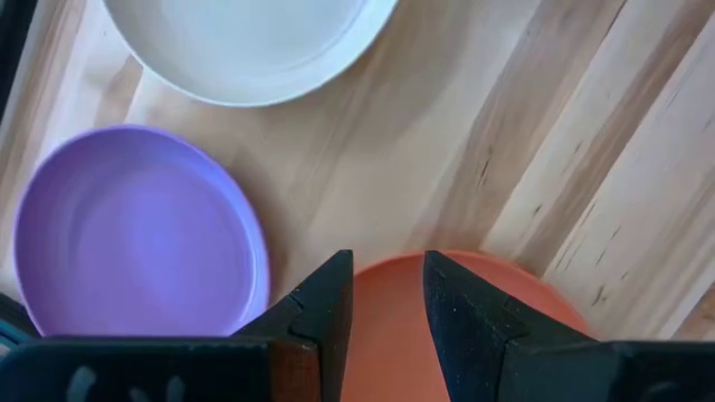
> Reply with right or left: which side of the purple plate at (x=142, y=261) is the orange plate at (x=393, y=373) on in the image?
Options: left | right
right
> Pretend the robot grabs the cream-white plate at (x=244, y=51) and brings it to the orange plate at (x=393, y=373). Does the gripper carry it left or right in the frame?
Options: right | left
right
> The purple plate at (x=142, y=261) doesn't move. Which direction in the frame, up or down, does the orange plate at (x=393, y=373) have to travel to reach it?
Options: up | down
up
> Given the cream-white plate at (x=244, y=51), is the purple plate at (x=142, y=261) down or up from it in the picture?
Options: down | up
down
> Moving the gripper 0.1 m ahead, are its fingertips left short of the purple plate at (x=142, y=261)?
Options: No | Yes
Yes
